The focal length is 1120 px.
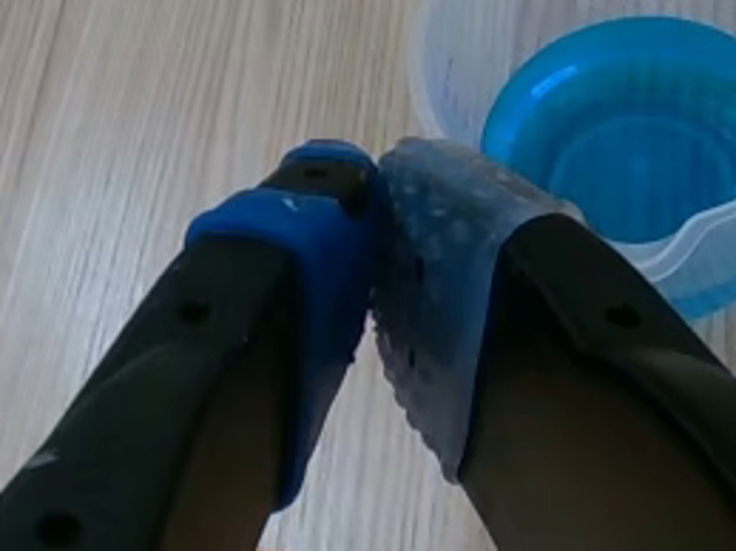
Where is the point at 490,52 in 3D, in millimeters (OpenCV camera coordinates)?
(30, -55, 277)

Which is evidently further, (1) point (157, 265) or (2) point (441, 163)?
(1) point (157, 265)

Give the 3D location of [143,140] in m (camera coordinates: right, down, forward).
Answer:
(-0.074, -0.045, 0.363)

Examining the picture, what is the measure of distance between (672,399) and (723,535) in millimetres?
12

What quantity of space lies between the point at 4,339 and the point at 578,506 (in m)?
0.28

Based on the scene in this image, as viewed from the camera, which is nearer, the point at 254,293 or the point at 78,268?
the point at 254,293

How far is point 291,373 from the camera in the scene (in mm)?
109

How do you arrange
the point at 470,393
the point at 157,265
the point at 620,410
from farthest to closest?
the point at 157,265
the point at 470,393
the point at 620,410

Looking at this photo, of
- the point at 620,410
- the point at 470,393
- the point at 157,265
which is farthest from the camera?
the point at 157,265

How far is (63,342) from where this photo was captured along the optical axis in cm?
34.1

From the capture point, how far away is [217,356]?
3.47 inches

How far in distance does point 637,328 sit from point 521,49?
0.20 meters

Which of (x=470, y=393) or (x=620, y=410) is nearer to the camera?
(x=620, y=410)

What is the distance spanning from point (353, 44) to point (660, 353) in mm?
279

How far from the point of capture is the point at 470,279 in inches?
4.48

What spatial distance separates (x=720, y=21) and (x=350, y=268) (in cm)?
19.1

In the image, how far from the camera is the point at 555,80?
29.4cm

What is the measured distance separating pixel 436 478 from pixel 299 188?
19.2cm

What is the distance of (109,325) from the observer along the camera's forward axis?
339mm

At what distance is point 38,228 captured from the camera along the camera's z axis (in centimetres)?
36.0

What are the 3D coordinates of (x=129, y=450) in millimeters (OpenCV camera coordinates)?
(-17, 12, 77)

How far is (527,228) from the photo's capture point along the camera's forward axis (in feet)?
0.36

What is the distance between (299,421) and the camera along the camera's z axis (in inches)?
4.52
